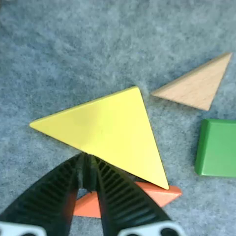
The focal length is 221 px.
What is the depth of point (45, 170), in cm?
14.8
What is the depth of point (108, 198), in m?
0.09
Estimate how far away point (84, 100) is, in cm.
13.6
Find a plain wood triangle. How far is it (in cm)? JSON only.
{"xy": [193, 86], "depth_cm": 12.5}
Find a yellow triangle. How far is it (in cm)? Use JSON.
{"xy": [109, 129], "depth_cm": 13.1}
